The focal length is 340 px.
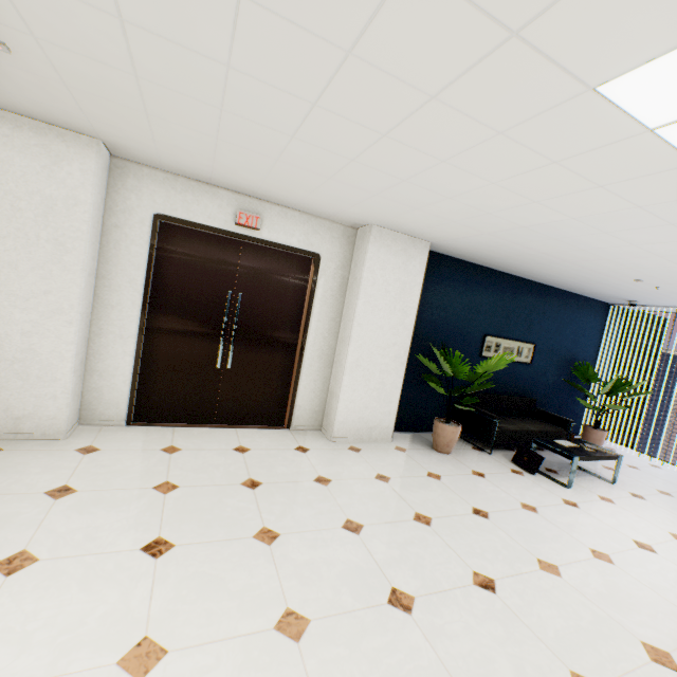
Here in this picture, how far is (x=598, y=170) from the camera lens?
7.24 feet

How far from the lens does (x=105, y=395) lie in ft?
12.9

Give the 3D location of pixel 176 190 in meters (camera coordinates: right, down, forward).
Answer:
(-1.87, -1.70, 3.90)

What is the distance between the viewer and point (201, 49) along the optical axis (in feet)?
5.73

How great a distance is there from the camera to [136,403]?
13.6 ft

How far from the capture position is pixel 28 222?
3137 mm

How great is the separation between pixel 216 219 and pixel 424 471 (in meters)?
4.06

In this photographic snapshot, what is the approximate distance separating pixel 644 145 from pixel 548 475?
4491mm

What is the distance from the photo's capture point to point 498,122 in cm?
190

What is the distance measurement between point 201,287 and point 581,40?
13.1 ft

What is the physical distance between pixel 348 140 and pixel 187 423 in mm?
3813

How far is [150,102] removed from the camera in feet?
7.77

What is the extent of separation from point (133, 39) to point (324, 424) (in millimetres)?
4394

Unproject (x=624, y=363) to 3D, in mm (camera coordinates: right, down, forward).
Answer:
(53043, 4608, 62750)

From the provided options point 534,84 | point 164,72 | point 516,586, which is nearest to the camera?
point 534,84

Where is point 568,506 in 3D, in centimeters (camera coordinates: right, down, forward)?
(276, 201, 406)

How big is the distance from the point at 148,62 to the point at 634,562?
5.45 meters

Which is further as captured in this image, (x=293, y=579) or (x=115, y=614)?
(x=293, y=579)

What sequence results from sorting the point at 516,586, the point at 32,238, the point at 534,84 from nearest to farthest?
the point at 534,84
the point at 516,586
the point at 32,238

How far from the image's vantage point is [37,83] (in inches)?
94.1

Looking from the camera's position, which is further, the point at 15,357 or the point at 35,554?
the point at 15,357

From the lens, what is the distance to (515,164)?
2314 millimetres

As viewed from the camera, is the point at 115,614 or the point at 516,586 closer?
the point at 115,614
